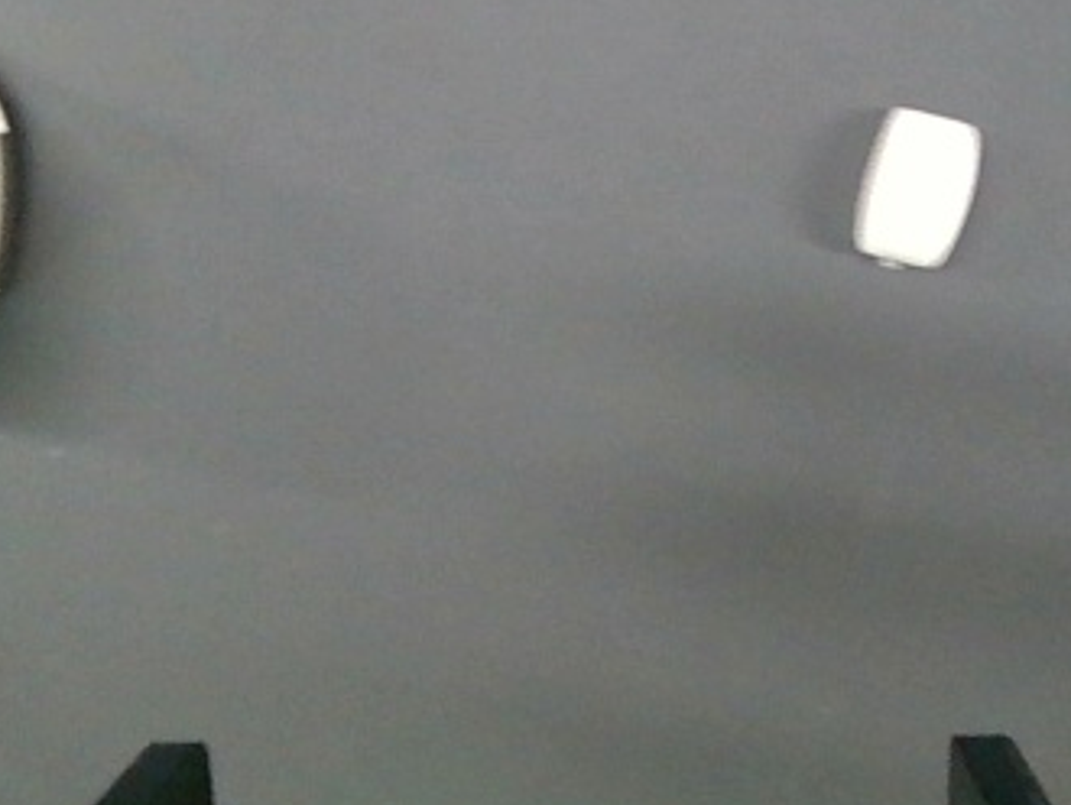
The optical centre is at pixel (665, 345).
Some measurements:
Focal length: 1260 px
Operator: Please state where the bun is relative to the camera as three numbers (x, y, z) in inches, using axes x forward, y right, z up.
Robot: [20.3, 4.1, 2.6]
